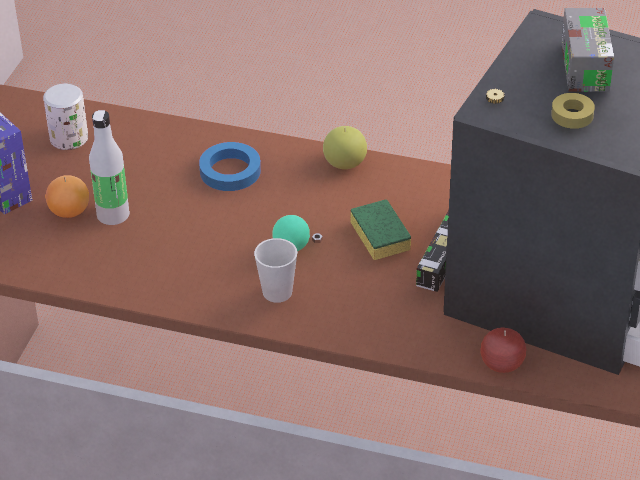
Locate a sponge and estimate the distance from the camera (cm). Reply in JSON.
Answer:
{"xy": [380, 229], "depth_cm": 305.7}

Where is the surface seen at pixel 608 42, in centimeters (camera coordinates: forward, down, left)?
(268.3, -31.0, -45.3)

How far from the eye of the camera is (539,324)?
112.15 inches

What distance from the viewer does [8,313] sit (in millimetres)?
3743

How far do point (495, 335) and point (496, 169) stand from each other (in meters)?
0.300

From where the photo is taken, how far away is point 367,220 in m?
3.075

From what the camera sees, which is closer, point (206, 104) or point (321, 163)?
point (321, 163)

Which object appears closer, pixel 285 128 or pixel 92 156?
pixel 92 156

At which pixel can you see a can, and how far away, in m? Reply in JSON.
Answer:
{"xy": [66, 116], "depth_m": 3.223}

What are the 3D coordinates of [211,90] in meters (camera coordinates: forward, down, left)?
(4.565, -0.399, 0.290)

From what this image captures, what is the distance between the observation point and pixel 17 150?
3084mm

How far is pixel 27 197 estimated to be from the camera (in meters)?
3.164

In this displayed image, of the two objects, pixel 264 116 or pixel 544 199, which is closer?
pixel 544 199

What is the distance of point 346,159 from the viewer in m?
3.184

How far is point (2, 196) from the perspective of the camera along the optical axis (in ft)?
10.238

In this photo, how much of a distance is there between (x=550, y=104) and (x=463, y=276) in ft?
1.149

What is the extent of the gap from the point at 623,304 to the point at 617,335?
2.84 inches

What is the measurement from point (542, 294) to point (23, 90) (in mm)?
1206

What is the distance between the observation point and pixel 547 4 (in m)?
4.837
